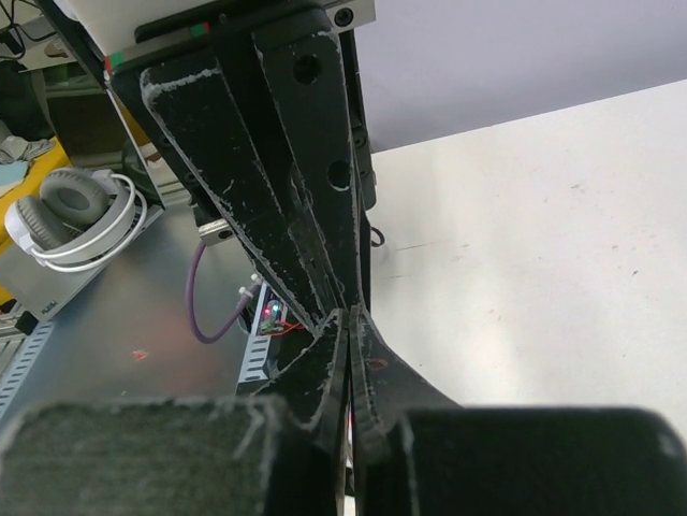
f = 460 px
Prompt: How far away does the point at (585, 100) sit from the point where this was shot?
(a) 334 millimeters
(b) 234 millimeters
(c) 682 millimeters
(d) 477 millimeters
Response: (c) 682 millimeters

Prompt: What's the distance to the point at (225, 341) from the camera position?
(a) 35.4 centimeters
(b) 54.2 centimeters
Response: (b) 54.2 centimeters

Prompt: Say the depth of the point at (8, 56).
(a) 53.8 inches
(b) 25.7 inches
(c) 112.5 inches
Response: (b) 25.7 inches

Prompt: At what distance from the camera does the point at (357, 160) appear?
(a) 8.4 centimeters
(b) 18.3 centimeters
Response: (b) 18.3 centimeters

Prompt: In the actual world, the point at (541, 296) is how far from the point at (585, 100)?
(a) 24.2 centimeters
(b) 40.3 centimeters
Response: (b) 40.3 centimeters

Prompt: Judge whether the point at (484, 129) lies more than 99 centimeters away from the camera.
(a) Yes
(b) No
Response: (b) No

